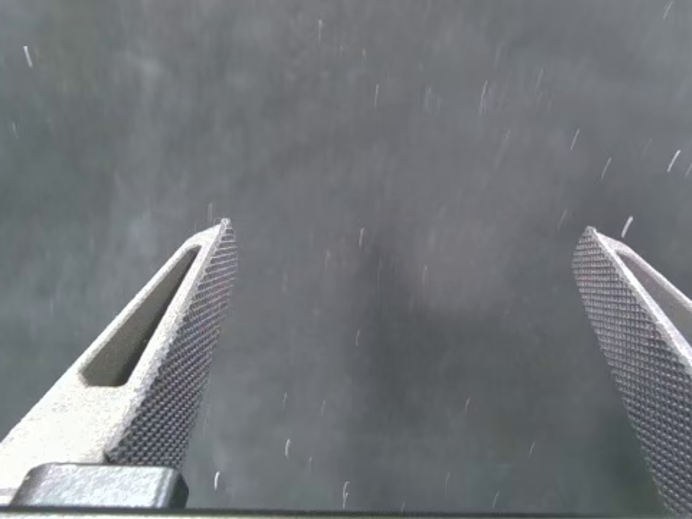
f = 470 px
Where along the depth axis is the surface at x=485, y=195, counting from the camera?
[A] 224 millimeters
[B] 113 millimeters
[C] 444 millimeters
[A]
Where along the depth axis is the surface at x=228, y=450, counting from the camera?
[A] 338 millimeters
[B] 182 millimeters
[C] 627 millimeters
[B]
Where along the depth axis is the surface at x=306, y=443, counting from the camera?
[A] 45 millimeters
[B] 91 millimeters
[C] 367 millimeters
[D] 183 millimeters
[D]
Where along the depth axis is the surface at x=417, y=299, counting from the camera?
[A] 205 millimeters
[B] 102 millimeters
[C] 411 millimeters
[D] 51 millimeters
[A]
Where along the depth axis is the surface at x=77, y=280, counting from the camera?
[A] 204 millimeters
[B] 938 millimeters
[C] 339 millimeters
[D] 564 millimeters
[A]
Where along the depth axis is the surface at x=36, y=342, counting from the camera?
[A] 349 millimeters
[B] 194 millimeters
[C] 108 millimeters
[B]
